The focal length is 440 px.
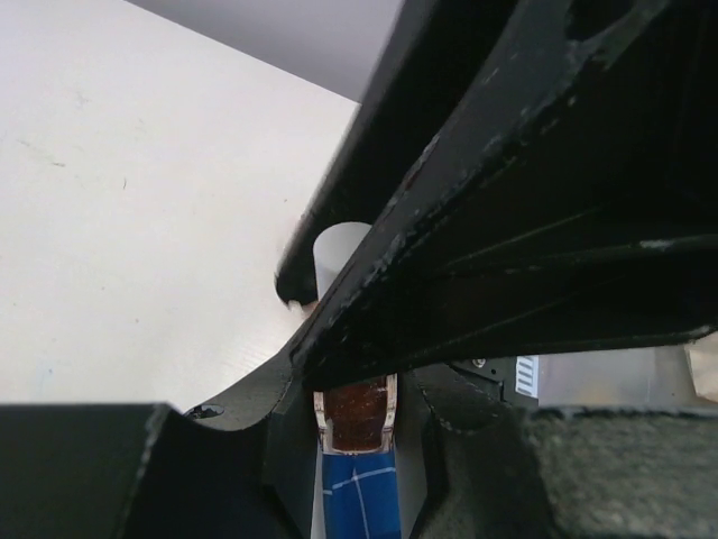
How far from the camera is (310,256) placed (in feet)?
0.38

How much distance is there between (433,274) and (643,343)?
0.04 meters

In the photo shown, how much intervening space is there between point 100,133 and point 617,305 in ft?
1.83

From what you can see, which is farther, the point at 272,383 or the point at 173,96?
the point at 173,96

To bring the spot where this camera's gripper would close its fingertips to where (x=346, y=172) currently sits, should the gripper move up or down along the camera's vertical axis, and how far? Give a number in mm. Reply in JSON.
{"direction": "up", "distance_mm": 41}

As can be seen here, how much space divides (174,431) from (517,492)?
0.100ft

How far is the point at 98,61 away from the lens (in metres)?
0.54

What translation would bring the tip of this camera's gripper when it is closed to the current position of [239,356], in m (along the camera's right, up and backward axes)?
(-0.116, -0.060, -0.274)

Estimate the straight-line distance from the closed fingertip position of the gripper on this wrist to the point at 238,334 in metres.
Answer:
0.31

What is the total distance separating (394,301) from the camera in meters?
0.08

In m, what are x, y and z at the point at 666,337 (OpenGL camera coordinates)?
(0.056, -0.011, -0.080)

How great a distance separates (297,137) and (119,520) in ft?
1.92

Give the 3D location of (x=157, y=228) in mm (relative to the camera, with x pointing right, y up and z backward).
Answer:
(-214, 50, -458)

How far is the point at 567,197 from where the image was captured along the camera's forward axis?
2.65 inches

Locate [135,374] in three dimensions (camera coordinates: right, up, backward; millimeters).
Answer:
(-201, -87, -388)

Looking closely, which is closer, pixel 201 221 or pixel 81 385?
pixel 81 385

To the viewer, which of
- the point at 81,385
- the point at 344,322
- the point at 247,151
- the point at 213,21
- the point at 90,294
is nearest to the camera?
the point at 344,322

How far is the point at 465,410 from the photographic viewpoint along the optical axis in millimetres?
76

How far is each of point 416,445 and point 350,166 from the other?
2.35 inches

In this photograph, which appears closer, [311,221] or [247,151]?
[311,221]

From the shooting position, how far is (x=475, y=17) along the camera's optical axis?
0.08 metres

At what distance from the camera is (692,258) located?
0.08 m

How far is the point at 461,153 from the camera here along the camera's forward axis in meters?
0.07

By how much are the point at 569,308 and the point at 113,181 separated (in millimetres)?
502

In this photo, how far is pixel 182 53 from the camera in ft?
1.92

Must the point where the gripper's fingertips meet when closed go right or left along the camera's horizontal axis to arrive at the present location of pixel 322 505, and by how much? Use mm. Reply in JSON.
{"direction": "left", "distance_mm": 32}

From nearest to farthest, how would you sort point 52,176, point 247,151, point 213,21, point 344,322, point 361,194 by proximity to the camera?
1. point 344,322
2. point 361,194
3. point 52,176
4. point 247,151
5. point 213,21
